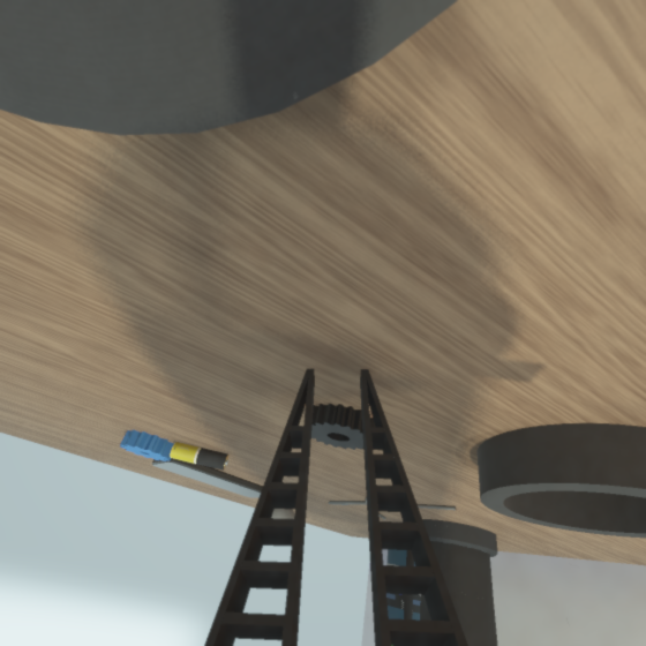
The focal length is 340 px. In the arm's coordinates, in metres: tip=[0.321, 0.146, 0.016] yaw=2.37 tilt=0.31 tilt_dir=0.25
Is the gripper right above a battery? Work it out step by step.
Battery: at (200, 456)
Spot straight below the gripper: (339, 366)
Offset right in the image ≈ -0.125 m
Offset up in the image ≈ -0.190 m
Image right, in the arm's axes = (cos(yaw), sin(yaw)) = (cos(2.37), sin(2.37)) = (-0.717, 0.697)
Image up, in the arm's axes = (-sin(yaw), cos(yaw)) = (-0.697, -0.717)
Move = offset right × image right + offset up × image up = -0.125 × (-0.717, 0.697) + (-0.190) × (-0.697, -0.717) = (0.222, 0.049) m
New position = tip + move = (0.321, 0.146) + (0.222, 0.049) = (0.543, 0.195) m
Distance to move = √(0.222² + 0.049²) = 0.227 m
Lined up (within 0.02 m)? 0.227 ≥ 0.02, so no
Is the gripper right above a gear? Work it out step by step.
Gear: at (340, 423)
Spot straight below the gripper: (339, 366)
Offset right in the image ≈ 0.002 m
Offset up in the image ≈ -0.041 m
Image right, in the arm's axes = (cos(yaw), sin(yaw)) = (cos(2.37), sin(2.37)) = (-0.717, 0.697)
Image up, in the arm's axes = (-sin(yaw), cos(yaw)) = (-0.697, -0.717)
Move = offset right × image right + offset up × image up = 0.002 × (-0.717, 0.697) + (-0.041) × (-0.697, -0.717) = (0.027, 0.031) m
New position = tip + move = (0.321, 0.146) + (0.027, 0.031) = (0.348, 0.177) m
Distance to move = √(0.027² + 0.031²) = 0.041 m
Lined up (within 0.02 m)? 0.041 ≥ 0.02, so no
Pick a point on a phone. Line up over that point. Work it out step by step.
Phone: at (211, 477)
Spot straight below the gripper: (339, 366)
Offset right in the image ≈ -0.147 m
Offset up in the image ≈ -0.294 m
Image right, in the arm's axes = (cos(yaw), sin(yaw)) = (cos(2.37), sin(2.37)) = (-0.717, 0.697)
Image up, in the arm's axes = (-sin(yaw), cos(yaw)) = (-0.697, -0.717)
Move = offset right × image right + offset up × image up = -0.147 × (-0.717, 0.697) + (-0.294) × (-0.697, -0.717) = (0.310, 0.108) m
New position = tip + move = (0.321, 0.146) + (0.310, 0.108) = (0.631, 0.254) m
Distance to move = √(0.310² + 0.108²) = 0.328 m
Already lined up (within 0.02 m)? 0.328 ≥ 0.02, so no
